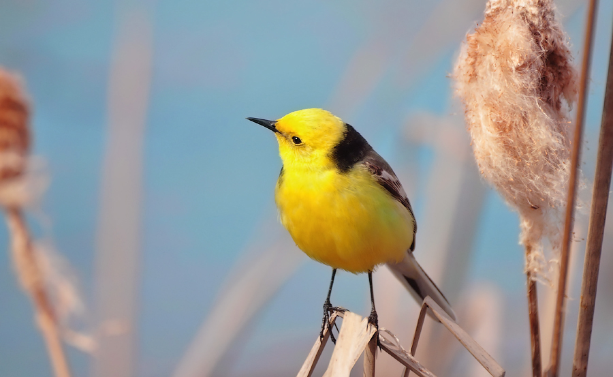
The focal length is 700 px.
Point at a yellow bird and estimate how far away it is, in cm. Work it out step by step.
Location: (345, 202)
Endpoints: (284, 116), (453, 319)
Apparent size = sqrt((453 - 284)^2 + (319 - 116)^2) = 264 px
Real size: about 9.8 cm
Distance from the camera = focal length * real size / apparent size = 700 * 9.8 / 264 = 26.0 cm
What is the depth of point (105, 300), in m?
0.279
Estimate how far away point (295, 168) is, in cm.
26.4
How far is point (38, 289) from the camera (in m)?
0.224
